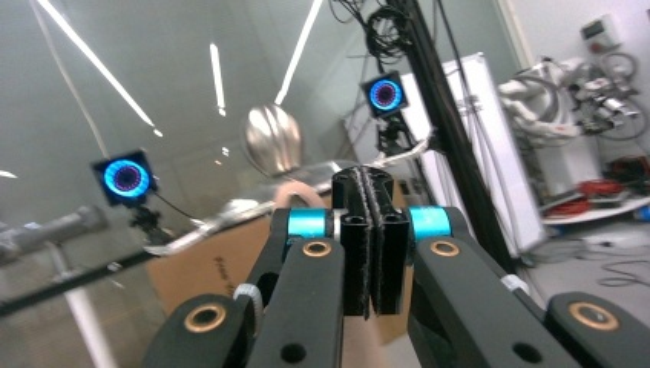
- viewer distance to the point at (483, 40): 2951 millimetres
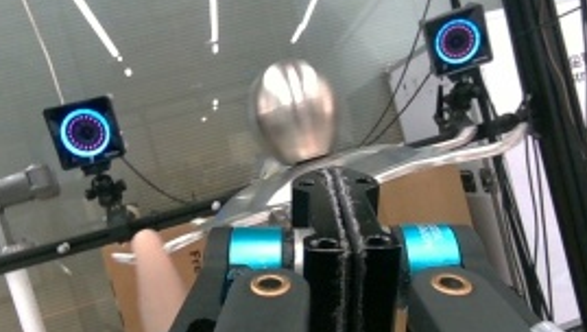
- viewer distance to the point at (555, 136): 1180 millimetres
